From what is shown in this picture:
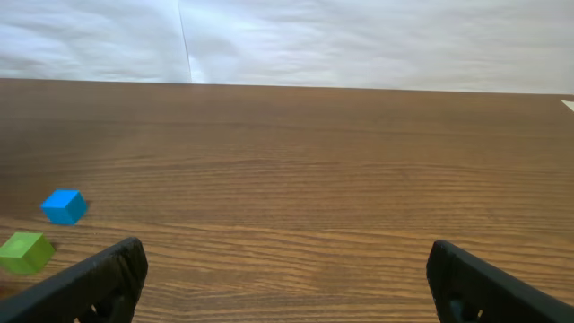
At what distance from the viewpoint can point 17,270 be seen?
0.866 feet

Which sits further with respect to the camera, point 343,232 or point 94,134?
point 94,134

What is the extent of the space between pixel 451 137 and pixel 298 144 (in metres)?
0.245

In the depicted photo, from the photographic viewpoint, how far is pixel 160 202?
0.343m

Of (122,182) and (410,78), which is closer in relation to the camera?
(122,182)

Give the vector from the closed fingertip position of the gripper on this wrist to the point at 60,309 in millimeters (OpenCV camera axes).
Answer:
(-51, 2, -33)

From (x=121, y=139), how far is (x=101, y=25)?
279 millimetres

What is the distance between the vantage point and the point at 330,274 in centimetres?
27.1

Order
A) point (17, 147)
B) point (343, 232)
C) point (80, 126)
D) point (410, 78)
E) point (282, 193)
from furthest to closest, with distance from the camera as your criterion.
point (410, 78), point (80, 126), point (17, 147), point (282, 193), point (343, 232)

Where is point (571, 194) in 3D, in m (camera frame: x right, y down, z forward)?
(0.354, 0.037, 0.362)

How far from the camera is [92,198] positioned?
0.346m

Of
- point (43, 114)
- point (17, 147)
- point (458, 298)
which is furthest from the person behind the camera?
point (43, 114)

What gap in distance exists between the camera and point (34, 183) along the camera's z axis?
368mm

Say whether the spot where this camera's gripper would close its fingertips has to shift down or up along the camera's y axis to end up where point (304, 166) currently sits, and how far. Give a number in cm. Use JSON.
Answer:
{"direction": "up", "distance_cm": 2.8}

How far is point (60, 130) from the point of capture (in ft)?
1.539

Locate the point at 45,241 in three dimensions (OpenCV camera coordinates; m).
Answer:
(-0.227, 0.073, 0.275)

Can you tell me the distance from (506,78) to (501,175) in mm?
314

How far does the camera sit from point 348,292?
0.257 meters

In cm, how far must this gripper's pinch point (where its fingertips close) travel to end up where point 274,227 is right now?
22.0

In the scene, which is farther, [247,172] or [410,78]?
[410,78]

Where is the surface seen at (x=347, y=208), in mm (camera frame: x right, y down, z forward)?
(71, 51, 338)

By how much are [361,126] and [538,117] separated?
0.325m

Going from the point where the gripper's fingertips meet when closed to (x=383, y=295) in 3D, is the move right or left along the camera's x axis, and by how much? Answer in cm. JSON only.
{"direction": "right", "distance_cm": 8.5}

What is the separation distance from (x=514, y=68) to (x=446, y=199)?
0.412 meters

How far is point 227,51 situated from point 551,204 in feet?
1.847

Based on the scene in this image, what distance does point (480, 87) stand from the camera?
59.9 cm

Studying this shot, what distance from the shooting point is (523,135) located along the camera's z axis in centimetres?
46.8
